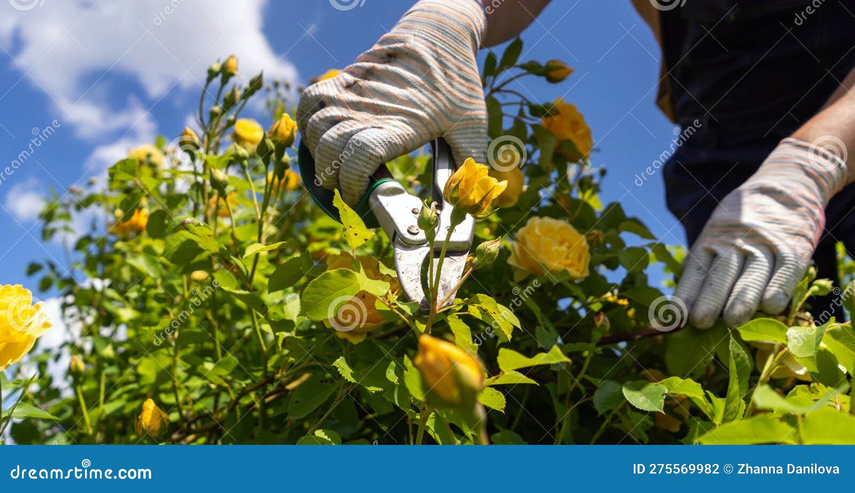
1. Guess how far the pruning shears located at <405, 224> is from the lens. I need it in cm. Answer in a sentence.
From where the picture was taken, the pruning shears located at <405, 224> is about 60.7 cm away.
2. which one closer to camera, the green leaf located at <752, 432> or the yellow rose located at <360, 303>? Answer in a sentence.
For the green leaf located at <752, 432> versus the yellow rose located at <360, 303>, closer to the camera is the green leaf.
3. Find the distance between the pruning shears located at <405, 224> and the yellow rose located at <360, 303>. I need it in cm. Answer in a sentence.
The straight-line distance between the pruning shears located at <405, 224> and the yellow rose located at <360, 303> is 7.6 cm.
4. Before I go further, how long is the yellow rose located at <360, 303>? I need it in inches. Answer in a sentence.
The span of the yellow rose located at <360, 303> along its longest direction is 2.9 in.
